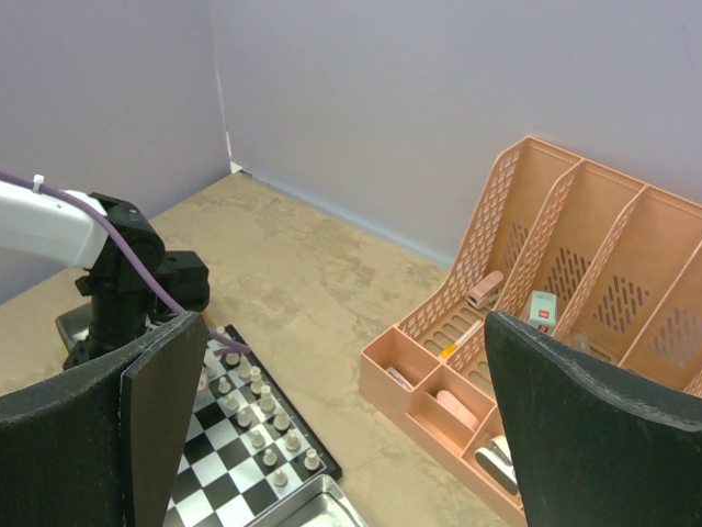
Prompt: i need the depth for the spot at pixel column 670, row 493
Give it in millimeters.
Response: About 63 millimeters

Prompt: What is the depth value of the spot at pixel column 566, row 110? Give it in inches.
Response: About 24.0 inches

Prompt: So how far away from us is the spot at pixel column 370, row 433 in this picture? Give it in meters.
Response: About 0.608 meters

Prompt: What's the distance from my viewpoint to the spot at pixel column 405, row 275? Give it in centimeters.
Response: About 83.0 centimeters

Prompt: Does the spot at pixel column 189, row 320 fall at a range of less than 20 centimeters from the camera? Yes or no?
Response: Yes

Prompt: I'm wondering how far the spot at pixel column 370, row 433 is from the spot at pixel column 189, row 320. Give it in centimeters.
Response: About 52.1 centimeters

